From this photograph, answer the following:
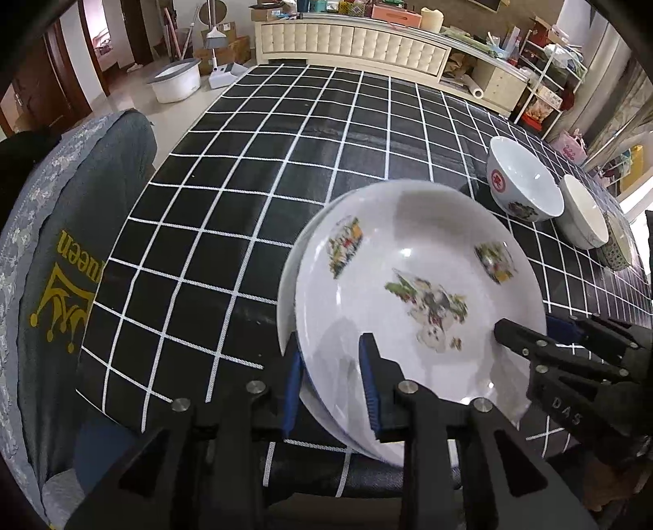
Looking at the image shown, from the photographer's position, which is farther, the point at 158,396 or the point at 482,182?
the point at 482,182

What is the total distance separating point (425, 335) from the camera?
0.144 metres

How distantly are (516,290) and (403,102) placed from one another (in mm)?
313

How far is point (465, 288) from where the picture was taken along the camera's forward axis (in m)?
0.158

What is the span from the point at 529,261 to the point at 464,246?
0.123m

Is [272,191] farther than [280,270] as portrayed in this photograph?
Yes

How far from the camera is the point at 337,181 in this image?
0.219 m

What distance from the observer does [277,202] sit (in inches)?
8.03

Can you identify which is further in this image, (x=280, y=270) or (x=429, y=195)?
(x=280, y=270)

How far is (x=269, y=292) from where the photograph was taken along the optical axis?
6.80 inches

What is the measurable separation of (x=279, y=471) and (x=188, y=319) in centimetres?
12.4

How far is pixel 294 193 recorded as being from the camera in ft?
0.687

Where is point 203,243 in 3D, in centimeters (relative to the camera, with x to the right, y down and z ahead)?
(-10.3, -2.5, 18.4)

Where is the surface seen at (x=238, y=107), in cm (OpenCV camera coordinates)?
(-12.4, -22.5, 26.6)

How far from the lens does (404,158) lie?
241mm

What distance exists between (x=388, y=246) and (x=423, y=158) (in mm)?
157

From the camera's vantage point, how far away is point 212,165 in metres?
0.219

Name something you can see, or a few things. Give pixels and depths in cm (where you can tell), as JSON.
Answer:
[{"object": "patterned bowl", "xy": [618, 249]}, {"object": "cream bowl", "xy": [584, 216]}, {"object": "black checked table", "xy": [286, 171], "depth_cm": 21.9}, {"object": "grey covered chair", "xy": [69, 253]}]
